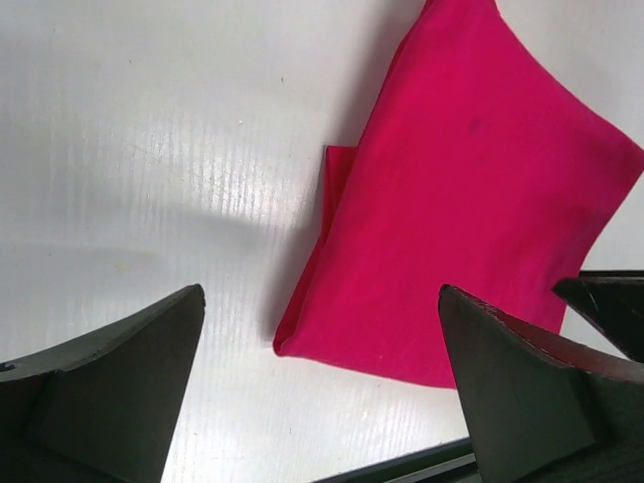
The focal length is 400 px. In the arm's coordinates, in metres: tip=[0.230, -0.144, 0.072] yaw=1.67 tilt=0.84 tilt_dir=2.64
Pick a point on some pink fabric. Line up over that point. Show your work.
Pink fabric: pixel (481, 183)
Spot straight below the gripper: (252, 260)
Gap right in the image ≈ 0.156 m
Gap up in the image ≈ 0.035 m
Image right, in the arm's axes = (cos(yaw), sin(yaw)) = (cos(1.67), sin(1.67)) = (-0.099, 0.995)
Image up, in the arm's axes = (-sin(yaw), cos(yaw)) = (-0.995, -0.099)
Move = gap right × image right + gap up × image up = 0.156 × (-0.099, 0.995) + 0.035 × (-0.995, -0.099) = (-0.050, 0.152) m
New position = tip + move = (0.230, -0.144) + (-0.050, 0.152) = (0.180, 0.008) m
Distance to move = √((-0.050)² + 0.152²) = 0.160 m
Lined up before moving (within 0.02 m)? 0.160 ≥ 0.02, so no
